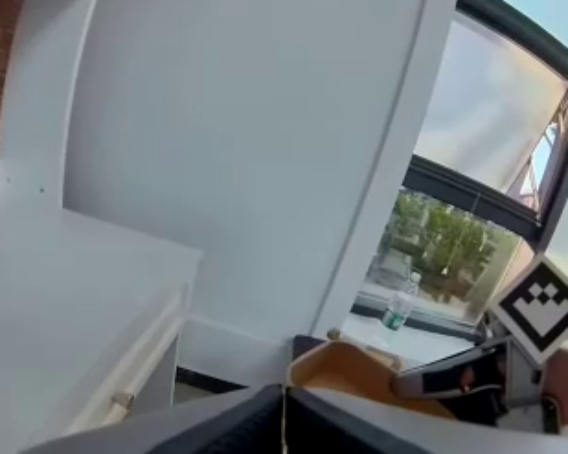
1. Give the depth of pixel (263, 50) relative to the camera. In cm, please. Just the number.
74.6
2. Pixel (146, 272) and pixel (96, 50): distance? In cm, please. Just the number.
84.5
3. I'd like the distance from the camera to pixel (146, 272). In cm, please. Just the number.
42.9
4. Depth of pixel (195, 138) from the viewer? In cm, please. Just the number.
81.1
